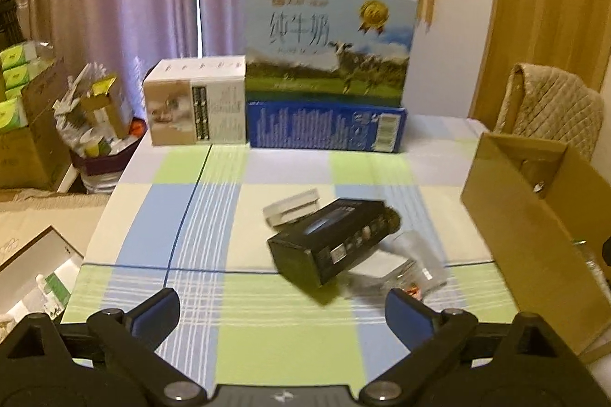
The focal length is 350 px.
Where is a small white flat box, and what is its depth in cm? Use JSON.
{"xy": [293, 208], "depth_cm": 42.1}
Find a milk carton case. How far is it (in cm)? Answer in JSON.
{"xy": [330, 42], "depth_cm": 49.3}
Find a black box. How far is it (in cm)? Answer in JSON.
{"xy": [330, 240], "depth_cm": 35.0}
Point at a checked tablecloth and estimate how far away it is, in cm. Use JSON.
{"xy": [201, 212], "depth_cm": 48.4}
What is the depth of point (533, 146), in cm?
44.8
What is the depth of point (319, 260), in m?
0.343
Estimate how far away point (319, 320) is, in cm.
36.0
